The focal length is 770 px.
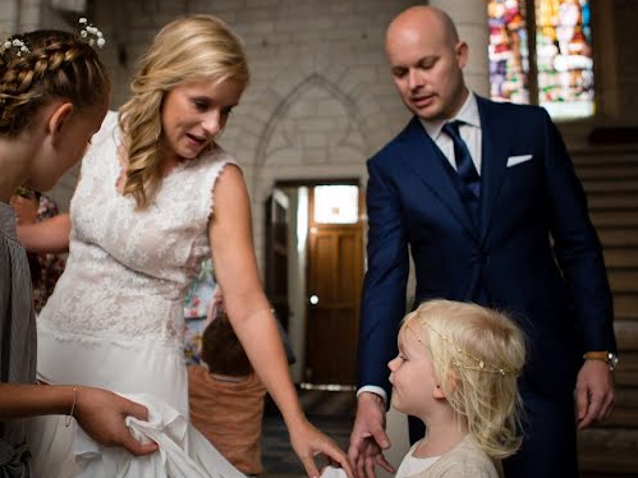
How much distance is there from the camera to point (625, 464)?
444cm

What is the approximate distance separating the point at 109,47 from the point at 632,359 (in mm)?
7175

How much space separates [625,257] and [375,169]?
482 cm

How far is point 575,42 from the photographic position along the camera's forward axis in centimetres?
1150

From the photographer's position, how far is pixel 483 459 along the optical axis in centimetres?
161

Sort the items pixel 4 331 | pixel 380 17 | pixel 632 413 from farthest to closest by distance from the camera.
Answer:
pixel 380 17 → pixel 632 413 → pixel 4 331

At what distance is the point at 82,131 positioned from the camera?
1486 millimetres

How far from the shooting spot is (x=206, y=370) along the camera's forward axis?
4.00 meters

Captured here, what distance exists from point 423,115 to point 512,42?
9926 mm

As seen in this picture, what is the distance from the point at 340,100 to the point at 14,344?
8835 millimetres

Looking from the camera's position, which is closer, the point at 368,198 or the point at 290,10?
the point at 368,198

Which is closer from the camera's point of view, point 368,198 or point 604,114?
point 368,198

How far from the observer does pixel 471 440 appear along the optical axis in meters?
1.63

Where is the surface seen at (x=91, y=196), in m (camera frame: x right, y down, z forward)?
(-0.55, -0.10, 1.83)

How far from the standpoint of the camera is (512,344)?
1.70 m

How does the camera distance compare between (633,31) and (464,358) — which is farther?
(633,31)

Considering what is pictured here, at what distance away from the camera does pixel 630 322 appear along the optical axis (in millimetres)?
5839

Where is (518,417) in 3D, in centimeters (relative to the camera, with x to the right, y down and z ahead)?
(49, 44, 196)

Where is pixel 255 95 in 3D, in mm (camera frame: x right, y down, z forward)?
(-838, -1880, 10044)

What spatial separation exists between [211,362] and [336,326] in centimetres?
886

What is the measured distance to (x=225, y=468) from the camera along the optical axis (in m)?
1.61

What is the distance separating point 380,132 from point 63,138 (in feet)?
27.5

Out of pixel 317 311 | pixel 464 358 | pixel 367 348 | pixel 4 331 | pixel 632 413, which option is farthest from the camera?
pixel 317 311
